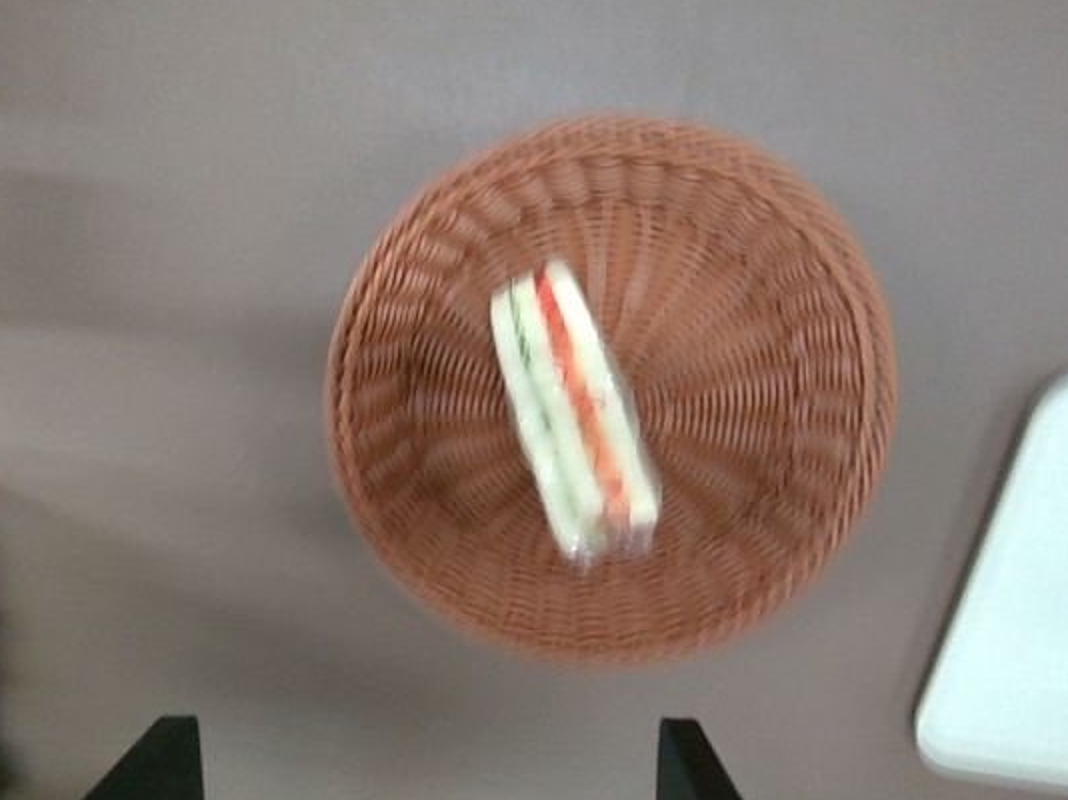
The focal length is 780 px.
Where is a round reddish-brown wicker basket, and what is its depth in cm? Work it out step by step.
Pixel: (747, 391)
Endpoints: (327, 391), (895, 391)
Apparent span = 895 - 327 = 568 px
Real span: about 28.9 cm
Depth = focal length * real span / apparent span = 780 * 28.9 / 568 = 39.7 cm
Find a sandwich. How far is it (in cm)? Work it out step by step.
Pixel: (573, 411)
Endpoints: (518, 434), (625, 396)
Apparent span = sqrt((625 - 518)^2 + (434 - 396)^2) = 114 px
Real span: about 5.3 cm
Depth = focal length * real span / apparent span = 780 * 5.3 / 114 = 36.3 cm
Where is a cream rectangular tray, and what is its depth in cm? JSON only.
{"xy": [1047, 591], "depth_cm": 47.4}
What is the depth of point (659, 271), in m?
0.416
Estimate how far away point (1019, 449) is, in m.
0.447
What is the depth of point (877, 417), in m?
0.393
